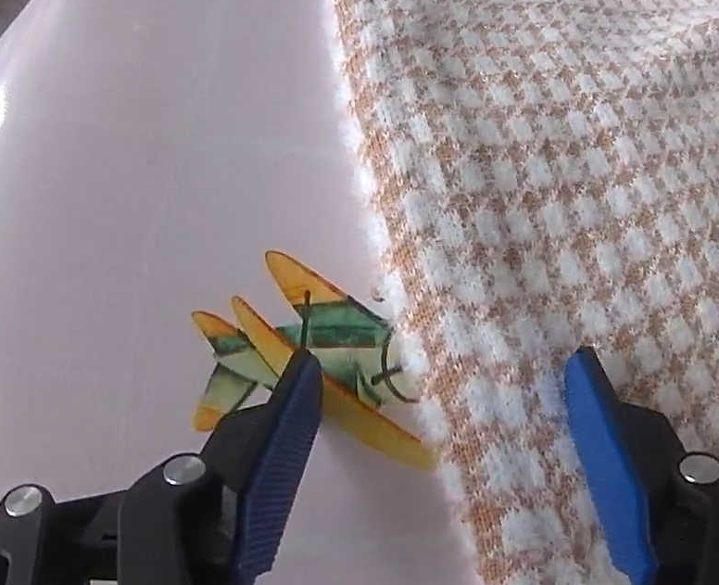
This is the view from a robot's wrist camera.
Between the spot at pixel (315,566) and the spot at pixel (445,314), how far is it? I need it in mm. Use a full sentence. Taking depth into account, the spot at pixel (445,314) and the spot at pixel (315,566) are 61 millimetres apart.
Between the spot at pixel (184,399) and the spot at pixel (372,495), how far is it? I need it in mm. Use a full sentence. Taking depth into account, the spot at pixel (372,495) and the spot at pixel (184,399) are 44 millimetres apart.
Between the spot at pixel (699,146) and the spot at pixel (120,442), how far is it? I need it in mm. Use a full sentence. Taking depth into account, the spot at pixel (120,442) and the spot at pixel (699,146) are 179 millimetres apart.
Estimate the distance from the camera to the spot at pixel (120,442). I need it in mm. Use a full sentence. The camera sees the spot at pixel (120,442) at a depth of 111 millimetres.
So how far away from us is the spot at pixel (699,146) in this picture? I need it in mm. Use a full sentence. The spot at pixel (699,146) appears at a camera distance of 151 millimetres.
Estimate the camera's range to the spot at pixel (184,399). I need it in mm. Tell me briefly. The spot at pixel (184,399) sits 118 millimetres from the camera.
